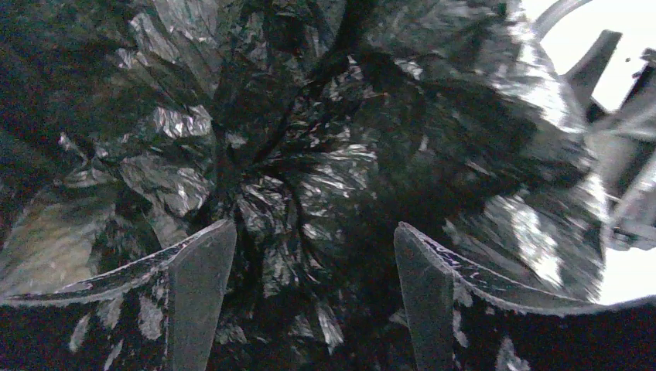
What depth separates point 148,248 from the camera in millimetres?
196

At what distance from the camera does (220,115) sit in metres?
0.166

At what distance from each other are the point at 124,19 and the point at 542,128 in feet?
0.598

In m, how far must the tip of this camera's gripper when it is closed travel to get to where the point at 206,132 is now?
0.075

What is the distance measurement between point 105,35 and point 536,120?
0.186 metres

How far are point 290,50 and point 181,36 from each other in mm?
53

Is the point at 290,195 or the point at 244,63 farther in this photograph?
the point at 290,195

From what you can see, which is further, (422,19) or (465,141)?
(465,141)

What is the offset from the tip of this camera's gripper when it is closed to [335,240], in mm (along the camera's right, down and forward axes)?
(13, 29, 145)

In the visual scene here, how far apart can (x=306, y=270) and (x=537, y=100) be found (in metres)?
0.209

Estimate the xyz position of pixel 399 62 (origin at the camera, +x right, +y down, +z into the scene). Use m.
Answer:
(0.039, -0.068, 0.180)

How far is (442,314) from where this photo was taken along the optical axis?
86 mm

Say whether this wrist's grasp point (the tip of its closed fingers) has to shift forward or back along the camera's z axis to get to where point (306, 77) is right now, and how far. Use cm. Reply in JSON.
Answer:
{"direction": "forward", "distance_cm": 3.2}

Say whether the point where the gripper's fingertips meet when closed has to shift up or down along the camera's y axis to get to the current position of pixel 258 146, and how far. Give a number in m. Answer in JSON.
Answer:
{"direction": "up", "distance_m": 0.042}

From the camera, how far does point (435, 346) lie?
0.092m

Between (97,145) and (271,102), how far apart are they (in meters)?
0.091

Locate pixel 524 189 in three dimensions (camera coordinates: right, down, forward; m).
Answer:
(0.106, 0.001, 0.179)

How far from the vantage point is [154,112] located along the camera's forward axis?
16.5cm

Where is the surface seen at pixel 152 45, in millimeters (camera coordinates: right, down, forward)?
(-71, -57, 133)

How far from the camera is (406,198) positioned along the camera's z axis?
0.261m

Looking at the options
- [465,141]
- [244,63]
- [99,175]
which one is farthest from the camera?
[465,141]

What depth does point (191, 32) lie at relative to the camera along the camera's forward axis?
0.130 metres

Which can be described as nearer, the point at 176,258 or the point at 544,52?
the point at 176,258

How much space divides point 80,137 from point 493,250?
0.726ft

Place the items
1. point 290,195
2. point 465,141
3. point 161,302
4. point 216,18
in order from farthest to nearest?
point 290,195
point 465,141
point 216,18
point 161,302

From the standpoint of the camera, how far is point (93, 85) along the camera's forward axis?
14.6 centimetres

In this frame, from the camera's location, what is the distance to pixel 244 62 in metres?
0.147
